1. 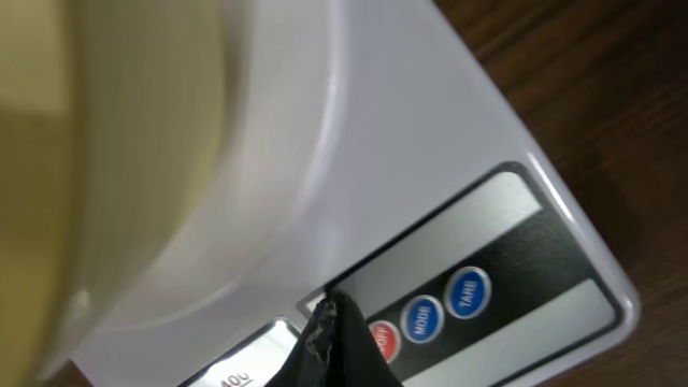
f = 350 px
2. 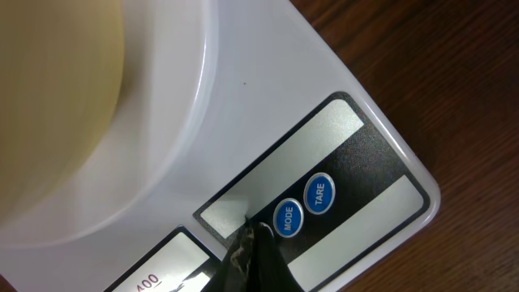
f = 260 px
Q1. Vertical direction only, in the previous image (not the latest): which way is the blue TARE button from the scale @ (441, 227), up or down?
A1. down

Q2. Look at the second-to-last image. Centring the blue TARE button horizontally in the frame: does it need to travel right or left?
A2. left

